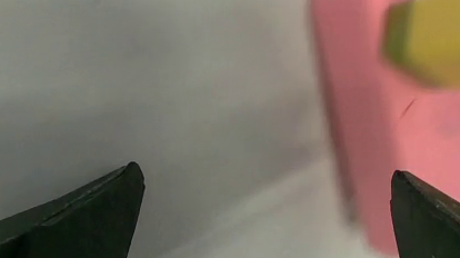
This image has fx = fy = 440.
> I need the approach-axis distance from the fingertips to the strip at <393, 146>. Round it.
3cm
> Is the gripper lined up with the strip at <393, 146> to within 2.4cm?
no
